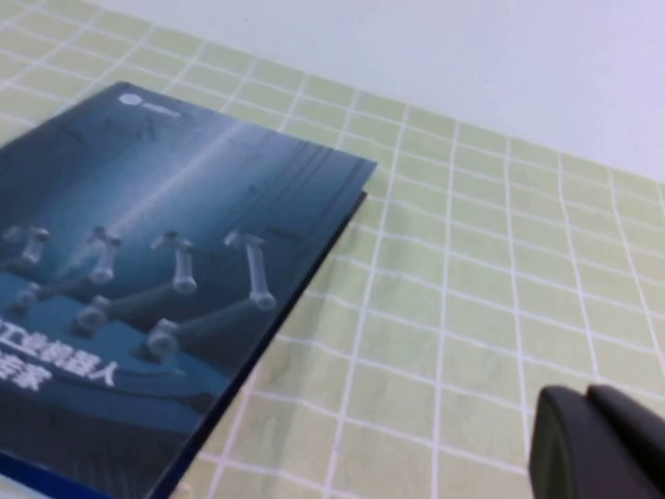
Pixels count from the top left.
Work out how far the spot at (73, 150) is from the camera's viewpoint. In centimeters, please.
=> 40 centimeters.
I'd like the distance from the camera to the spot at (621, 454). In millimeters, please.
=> 87 millimeters.
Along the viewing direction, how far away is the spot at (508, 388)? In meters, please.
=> 0.35 meters.
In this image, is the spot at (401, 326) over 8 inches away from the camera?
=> Yep.
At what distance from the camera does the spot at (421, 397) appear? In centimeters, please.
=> 33 centimeters.
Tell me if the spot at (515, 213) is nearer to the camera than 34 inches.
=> Yep.
